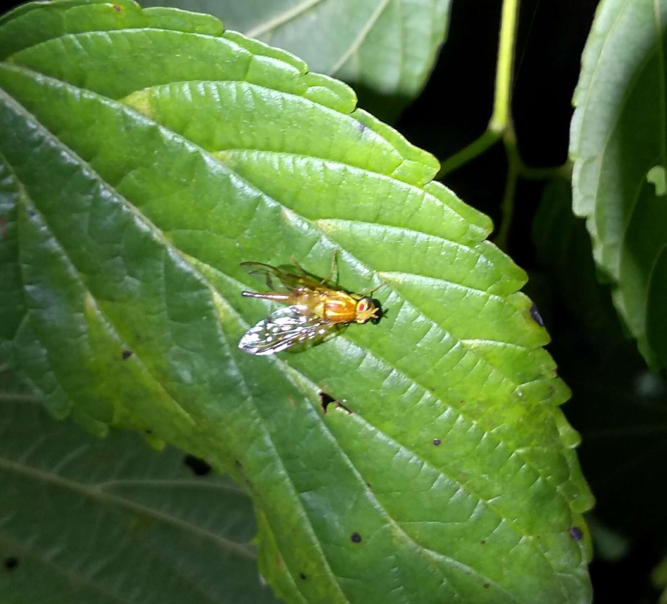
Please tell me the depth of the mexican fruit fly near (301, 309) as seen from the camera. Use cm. Roughly 7.3 centimetres
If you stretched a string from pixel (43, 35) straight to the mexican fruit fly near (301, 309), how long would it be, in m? Roughly 0.027 metres
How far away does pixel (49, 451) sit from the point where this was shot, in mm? Roughly 92 millimetres
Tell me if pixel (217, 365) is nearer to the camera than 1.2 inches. Nope
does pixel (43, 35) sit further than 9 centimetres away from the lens Nope
